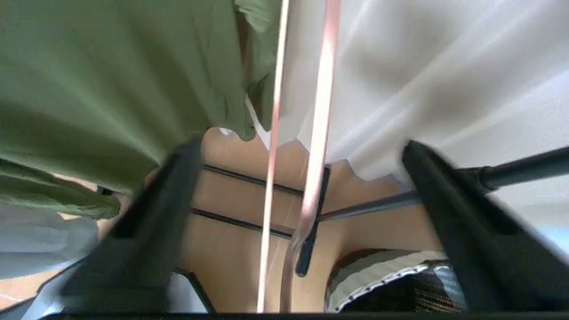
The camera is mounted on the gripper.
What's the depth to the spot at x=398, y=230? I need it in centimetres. ~109.1 cm
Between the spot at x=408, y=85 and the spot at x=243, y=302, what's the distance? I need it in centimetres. ~83.9 cm
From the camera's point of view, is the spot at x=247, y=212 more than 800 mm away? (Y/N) Y
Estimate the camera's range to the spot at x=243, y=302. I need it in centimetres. ~97.4 cm
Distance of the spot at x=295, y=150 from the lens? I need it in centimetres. ~104.8 cm
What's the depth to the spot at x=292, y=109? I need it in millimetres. ~942 mm
